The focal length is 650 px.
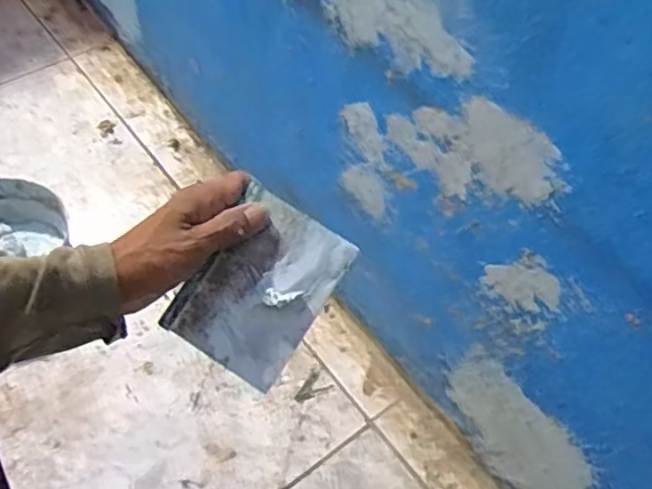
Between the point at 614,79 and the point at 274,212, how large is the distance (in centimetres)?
23.4

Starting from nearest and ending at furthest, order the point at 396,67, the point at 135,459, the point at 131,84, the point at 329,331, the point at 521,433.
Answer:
1. the point at 396,67
2. the point at 521,433
3. the point at 135,459
4. the point at 329,331
5. the point at 131,84

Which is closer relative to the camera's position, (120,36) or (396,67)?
(396,67)

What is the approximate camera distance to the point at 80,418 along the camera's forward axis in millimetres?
759

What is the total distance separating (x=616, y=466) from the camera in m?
0.55

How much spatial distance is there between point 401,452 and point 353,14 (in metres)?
0.49

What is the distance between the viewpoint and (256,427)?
768 mm

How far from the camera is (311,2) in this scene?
598 mm

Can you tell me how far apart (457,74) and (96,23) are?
0.96 m

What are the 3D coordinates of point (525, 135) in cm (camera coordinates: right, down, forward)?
(14.2, -7.7, 46.1)

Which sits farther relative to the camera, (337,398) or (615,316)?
(337,398)

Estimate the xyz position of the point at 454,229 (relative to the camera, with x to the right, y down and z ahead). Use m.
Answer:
(0.115, -0.013, 0.579)

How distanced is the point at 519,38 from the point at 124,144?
29.24 inches

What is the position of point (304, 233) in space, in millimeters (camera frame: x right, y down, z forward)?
(-15, -8, 459)

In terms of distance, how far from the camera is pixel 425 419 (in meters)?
0.78

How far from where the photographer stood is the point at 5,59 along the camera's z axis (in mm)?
1185

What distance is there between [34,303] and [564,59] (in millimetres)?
364

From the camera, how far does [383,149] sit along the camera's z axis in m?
0.62

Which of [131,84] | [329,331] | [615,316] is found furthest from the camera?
[131,84]

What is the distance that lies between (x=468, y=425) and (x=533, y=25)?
1.556 ft

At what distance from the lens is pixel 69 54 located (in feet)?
3.78

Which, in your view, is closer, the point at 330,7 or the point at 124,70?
the point at 330,7

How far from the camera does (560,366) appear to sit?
553 millimetres
